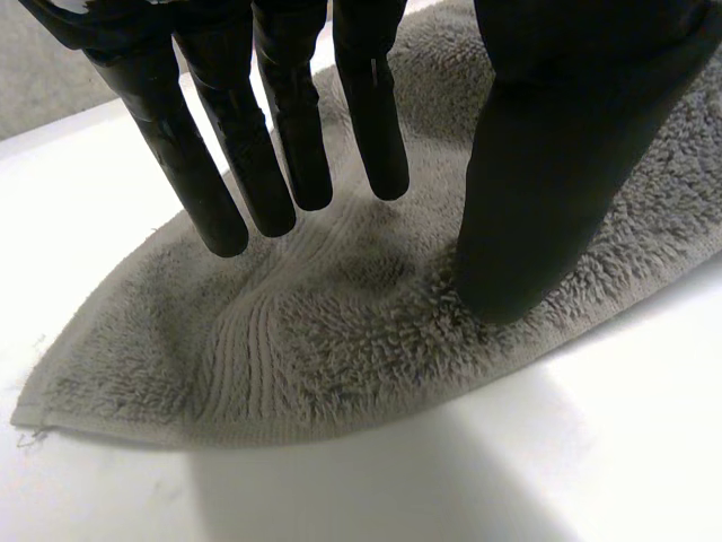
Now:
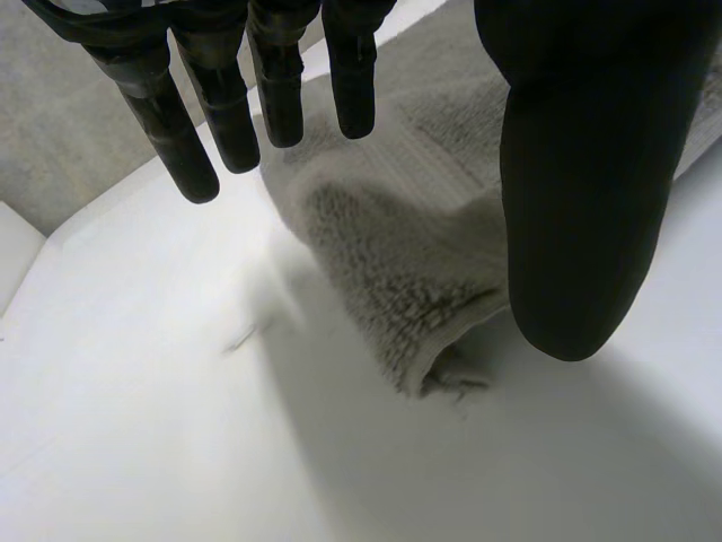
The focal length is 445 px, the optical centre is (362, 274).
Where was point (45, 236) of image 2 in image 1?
out of view
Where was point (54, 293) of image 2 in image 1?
out of view
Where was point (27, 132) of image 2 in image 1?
out of view
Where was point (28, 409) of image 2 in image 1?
out of view
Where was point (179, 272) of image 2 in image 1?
out of view
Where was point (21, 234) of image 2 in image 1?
out of view
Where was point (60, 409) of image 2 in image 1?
out of view
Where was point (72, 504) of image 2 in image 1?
out of view
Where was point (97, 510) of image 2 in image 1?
out of view
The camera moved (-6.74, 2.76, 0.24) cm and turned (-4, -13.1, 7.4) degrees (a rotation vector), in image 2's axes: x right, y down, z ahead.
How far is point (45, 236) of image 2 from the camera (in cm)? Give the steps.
Same point in image 1: out of view, so can't triangulate
Depth ≈ 64.3 cm
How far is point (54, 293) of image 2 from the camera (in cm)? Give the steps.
Same point in image 1: out of view, so can't triangulate
Depth ≈ 41.9 cm
